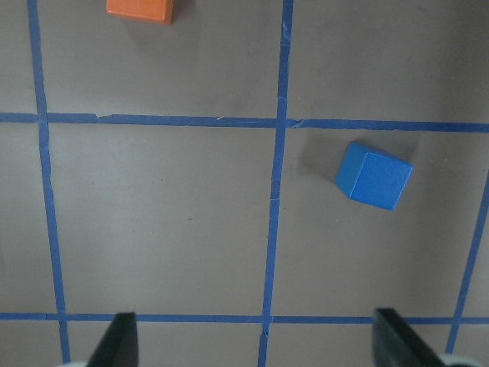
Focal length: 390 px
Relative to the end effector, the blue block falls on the right.
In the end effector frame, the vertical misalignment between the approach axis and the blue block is 1.4 inches up.
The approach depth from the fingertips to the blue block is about 8.4 inches.
